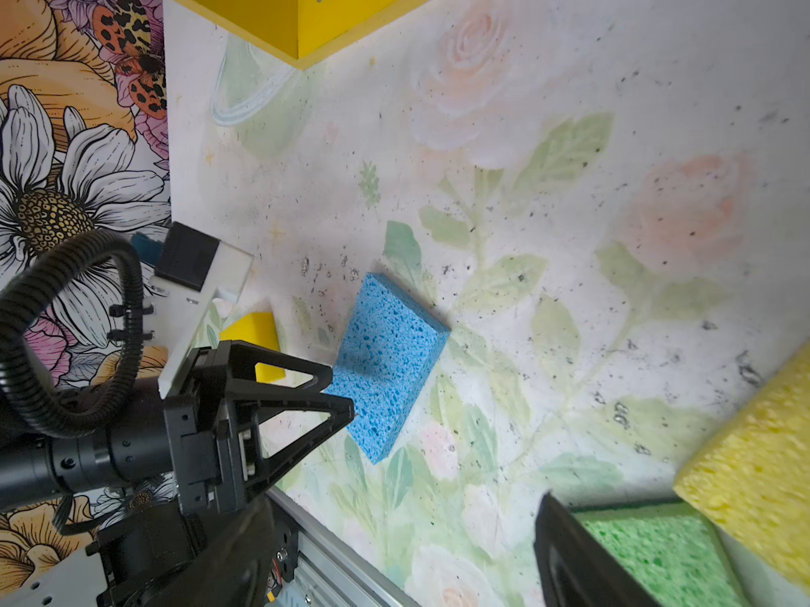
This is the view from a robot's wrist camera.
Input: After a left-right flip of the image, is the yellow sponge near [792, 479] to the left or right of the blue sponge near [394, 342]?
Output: left
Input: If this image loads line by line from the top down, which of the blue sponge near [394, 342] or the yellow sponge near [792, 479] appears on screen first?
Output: the blue sponge
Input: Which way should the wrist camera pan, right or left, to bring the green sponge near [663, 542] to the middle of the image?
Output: right
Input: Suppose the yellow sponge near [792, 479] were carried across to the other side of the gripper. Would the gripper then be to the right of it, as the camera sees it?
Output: yes
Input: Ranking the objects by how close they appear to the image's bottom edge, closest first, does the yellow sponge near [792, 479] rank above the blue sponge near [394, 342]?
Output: yes
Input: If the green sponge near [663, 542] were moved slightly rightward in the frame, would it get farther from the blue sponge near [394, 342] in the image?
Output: yes
